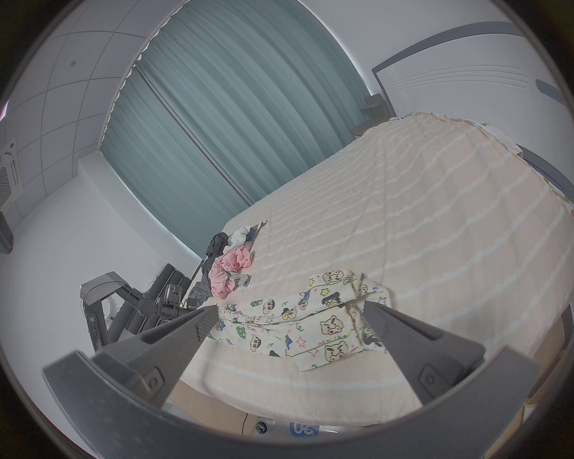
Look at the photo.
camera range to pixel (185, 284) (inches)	86
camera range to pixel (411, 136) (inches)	19
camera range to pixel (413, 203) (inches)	15
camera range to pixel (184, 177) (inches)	68
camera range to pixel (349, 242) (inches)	18
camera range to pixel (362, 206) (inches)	21
